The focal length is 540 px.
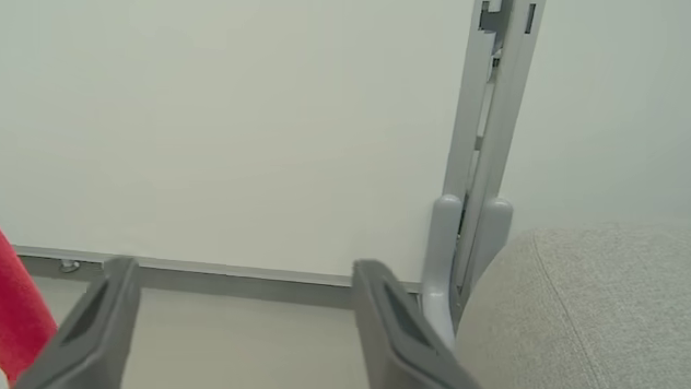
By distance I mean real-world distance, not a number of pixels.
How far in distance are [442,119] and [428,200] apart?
4.83 inches

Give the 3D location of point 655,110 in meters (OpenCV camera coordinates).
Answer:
(0.383, -0.103, 0.778)

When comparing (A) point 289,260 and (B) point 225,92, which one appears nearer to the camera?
(B) point 225,92

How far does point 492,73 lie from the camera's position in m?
0.770

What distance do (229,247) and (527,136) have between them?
0.469 metres

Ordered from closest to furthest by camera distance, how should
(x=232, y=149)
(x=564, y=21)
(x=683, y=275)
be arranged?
(x=683, y=275) < (x=564, y=21) < (x=232, y=149)

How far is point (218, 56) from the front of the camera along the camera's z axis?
0.757 m

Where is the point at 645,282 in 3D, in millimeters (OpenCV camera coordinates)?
(214, 65, 440)

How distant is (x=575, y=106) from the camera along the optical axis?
779 mm

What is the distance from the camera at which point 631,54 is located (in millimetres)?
750

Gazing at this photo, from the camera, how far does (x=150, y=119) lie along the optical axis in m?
0.794

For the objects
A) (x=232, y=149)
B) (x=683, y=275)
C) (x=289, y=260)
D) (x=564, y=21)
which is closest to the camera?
(x=683, y=275)

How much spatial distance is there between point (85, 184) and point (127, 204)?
78 millimetres

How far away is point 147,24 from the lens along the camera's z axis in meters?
0.738

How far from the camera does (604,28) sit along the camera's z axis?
740mm

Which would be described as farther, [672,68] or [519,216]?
[519,216]

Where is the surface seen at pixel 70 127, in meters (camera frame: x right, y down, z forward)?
(-0.436, -0.111, 0.799)

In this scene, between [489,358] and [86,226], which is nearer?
[489,358]

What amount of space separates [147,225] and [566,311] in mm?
661

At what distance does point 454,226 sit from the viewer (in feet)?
2.762

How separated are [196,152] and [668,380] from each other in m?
0.649

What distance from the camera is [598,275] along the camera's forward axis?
458 millimetres

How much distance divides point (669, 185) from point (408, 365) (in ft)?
2.759
